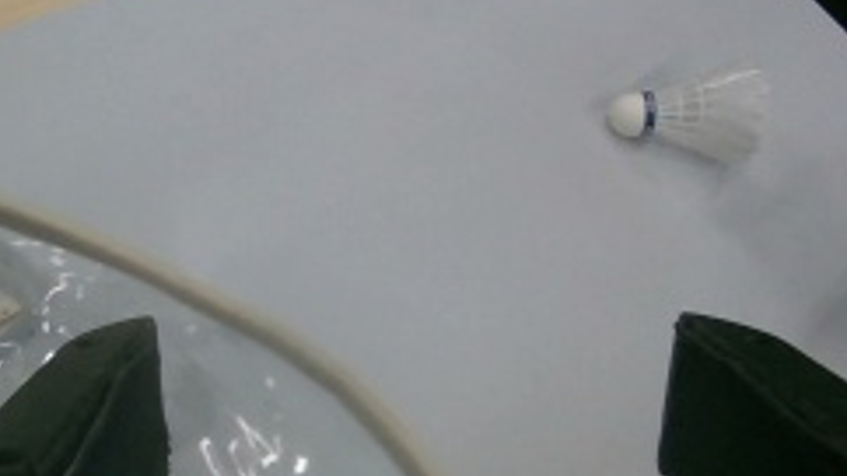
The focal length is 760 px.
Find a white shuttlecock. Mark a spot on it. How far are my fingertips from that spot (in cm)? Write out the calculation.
Where the fingertips would meet: pixel (405, 369), depth: about 11.4 cm
White shuttlecock: pixel (701, 117), depth: about 43.2 cm
Ahead = object depth - fingertip depth = 43.2 - 11.4 = 31.8 cm
Right of the fingertips: about 19.7 cm
Down from the fingertips: about -12.3 cm
Distance = sqrt(ahead^2 + right^2 + down^2) = sqrt(31.8^2 + 19.7^2 + (-12.3)^2) = 39.4 cm
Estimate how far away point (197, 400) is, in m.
0.346
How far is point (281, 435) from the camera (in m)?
0.349
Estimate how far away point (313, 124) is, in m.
0.413
